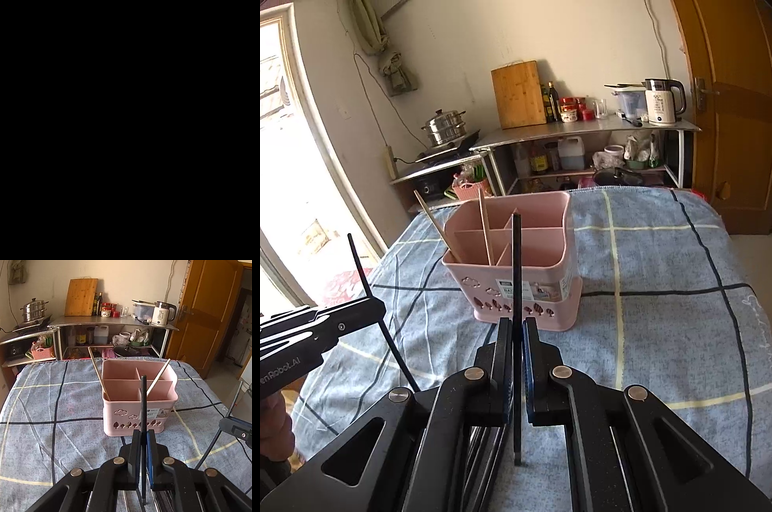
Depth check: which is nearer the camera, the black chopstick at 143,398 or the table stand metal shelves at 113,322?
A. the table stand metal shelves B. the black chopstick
B. the black chopstick
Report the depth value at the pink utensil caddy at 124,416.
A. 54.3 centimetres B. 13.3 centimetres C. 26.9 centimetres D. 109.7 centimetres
C. 26.9 centimetres
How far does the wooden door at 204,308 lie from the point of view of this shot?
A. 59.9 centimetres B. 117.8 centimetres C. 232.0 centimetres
B. 117.8 centimetres
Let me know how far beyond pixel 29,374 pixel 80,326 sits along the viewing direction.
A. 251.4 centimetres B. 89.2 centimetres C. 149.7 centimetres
B. 89.2 centimetres
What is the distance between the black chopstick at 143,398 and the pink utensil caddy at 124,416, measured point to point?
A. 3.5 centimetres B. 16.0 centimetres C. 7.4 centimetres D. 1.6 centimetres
B. 16.0 centimetres
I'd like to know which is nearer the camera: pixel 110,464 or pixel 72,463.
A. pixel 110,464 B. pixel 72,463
A. pixel 110,464
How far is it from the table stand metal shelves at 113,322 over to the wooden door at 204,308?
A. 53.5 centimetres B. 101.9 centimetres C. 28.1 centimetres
B. 101.9 centimetres
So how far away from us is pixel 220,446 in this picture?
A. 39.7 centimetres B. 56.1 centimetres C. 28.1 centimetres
C. 28.1 centimetres
